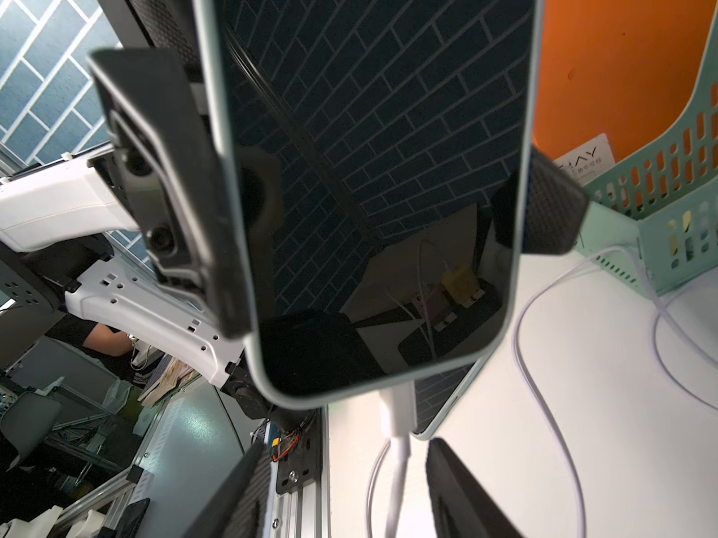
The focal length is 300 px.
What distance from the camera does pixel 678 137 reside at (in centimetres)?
31.8

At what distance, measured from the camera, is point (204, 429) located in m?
0.575

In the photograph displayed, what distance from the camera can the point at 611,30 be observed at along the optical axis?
1.020ft

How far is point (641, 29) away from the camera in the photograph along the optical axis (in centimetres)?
30.9

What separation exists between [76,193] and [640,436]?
46.4cm

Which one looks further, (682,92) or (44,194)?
(682,92)

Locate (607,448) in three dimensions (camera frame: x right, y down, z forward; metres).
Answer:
(0.196, 0.133, 0.249)

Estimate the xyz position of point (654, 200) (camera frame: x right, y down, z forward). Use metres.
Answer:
(0.318, -0.069, 0.351)

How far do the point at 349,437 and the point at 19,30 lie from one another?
0.722m

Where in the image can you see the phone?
(372, 302)

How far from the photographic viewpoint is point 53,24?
1.394 ft

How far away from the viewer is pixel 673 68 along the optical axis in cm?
31.6

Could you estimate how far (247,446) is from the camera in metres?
0.474

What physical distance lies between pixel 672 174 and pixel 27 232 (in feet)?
2.031

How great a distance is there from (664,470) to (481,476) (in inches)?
4.95

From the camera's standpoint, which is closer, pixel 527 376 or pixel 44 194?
pixel 44 194

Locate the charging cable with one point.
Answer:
(394, 418)

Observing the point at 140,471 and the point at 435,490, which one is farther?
the point at 140,471

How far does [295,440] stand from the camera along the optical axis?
0.412 metres
